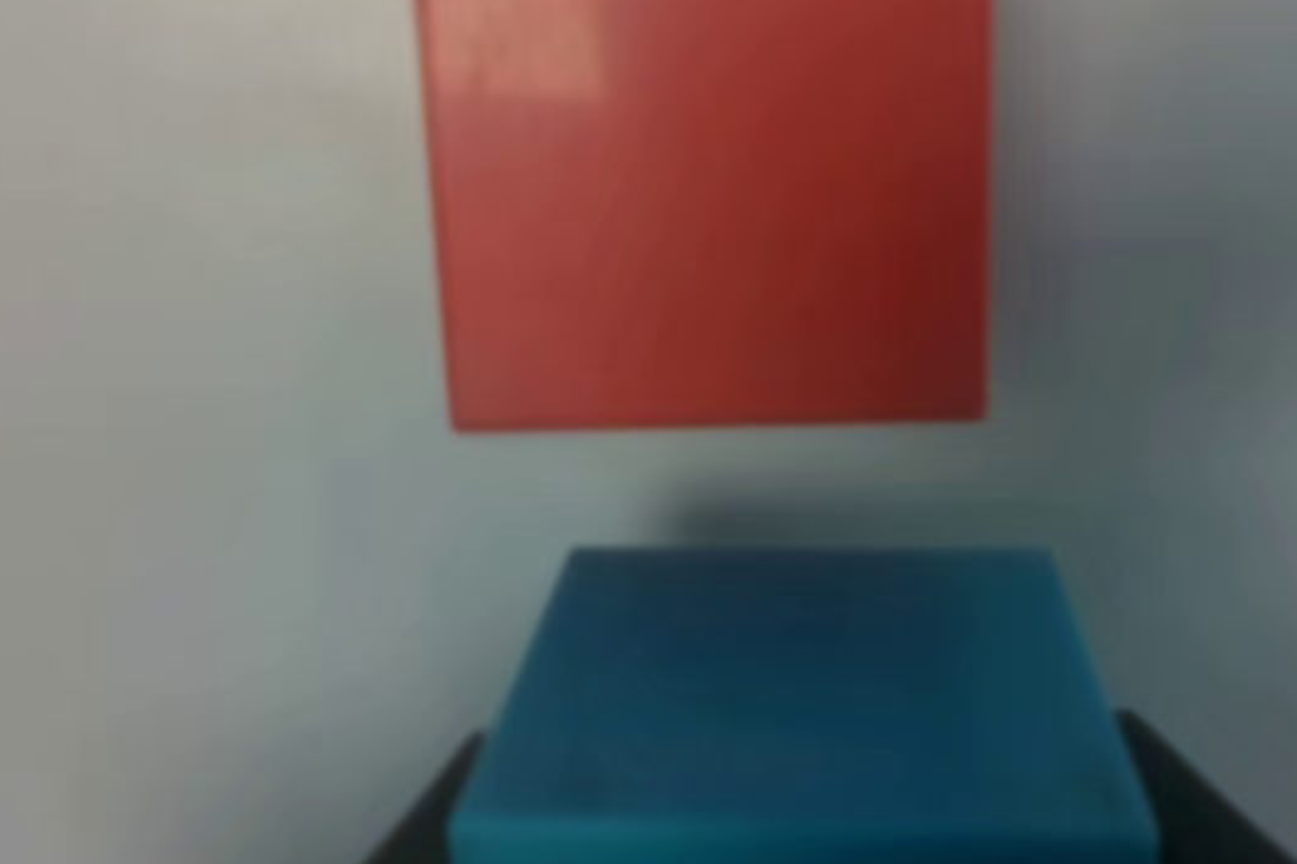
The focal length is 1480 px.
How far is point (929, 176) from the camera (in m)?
0.112
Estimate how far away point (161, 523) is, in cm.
14.4
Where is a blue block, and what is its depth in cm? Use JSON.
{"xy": [776, 781], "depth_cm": 9.7}
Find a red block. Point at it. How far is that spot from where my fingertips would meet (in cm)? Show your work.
Where the fingertips would meet: at (788, 808), depth: about 12.0 cm
Red block: at (705, 60), depth: about 10.9 cm
Ahead = object depth - fingertip depth = 10.9 - 12.0 = -1.1 cm
Right of the fingertips: about -0.7 cm
Down from the fingertips: about -5.8 cm
Straight-line distance = sqrt(ahead^2 + right^2 + down^2) = sqrt((-1.1)^2 + (-0.7)^2 + (-5.8)^2) = 5.9 cm
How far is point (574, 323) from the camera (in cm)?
11.3
